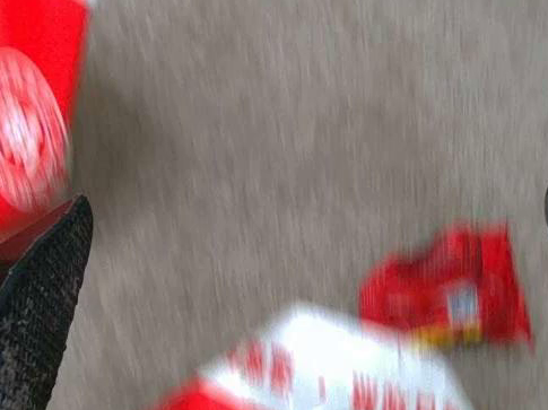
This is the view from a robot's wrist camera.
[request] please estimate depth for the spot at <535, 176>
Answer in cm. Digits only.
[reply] 30.6
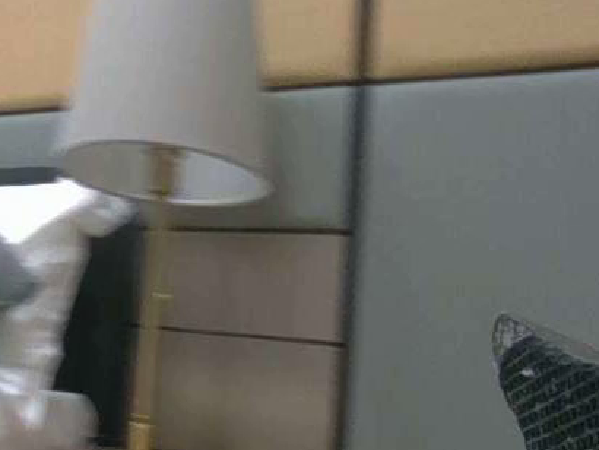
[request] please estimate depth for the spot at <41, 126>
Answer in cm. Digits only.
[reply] 115.6
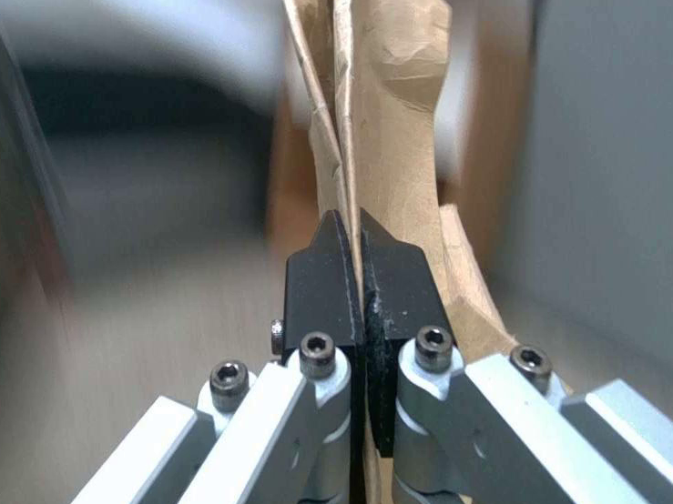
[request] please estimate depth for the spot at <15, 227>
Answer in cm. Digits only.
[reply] 59.2
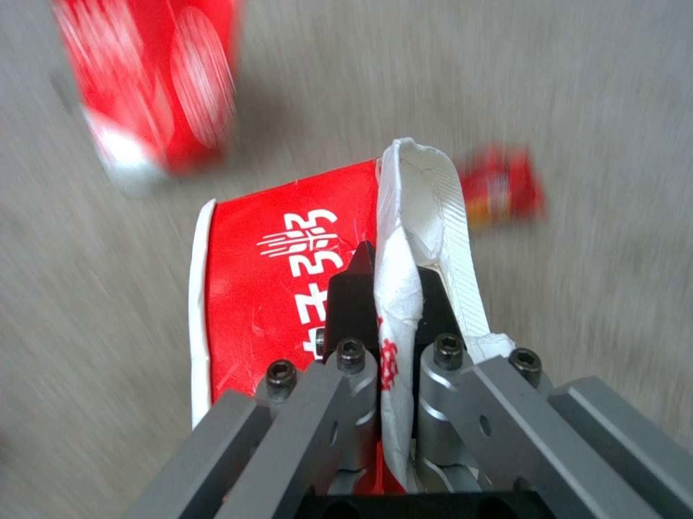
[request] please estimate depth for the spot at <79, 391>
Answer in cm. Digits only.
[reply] 18.3
